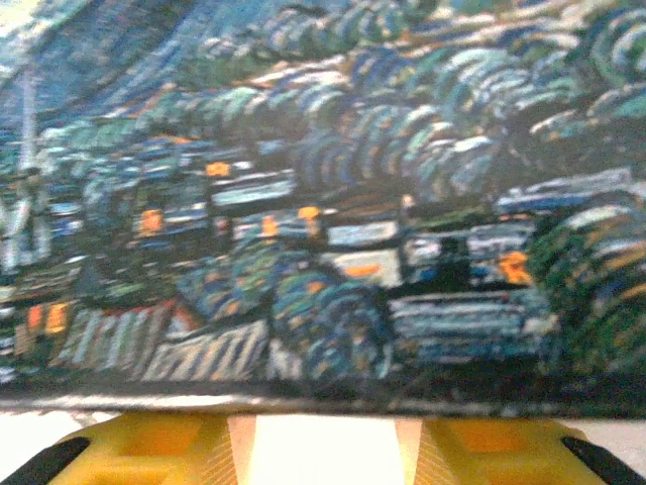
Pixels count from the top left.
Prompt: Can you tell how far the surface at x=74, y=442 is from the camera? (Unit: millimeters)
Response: 63 mm

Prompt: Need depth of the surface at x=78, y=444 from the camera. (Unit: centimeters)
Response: 6.3 cm

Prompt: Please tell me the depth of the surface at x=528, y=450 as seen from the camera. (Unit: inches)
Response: 2.4 in

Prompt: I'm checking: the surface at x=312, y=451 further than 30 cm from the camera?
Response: no

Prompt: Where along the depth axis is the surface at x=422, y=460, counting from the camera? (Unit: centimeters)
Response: 7.4 cm

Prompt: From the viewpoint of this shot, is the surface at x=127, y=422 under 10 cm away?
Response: yes

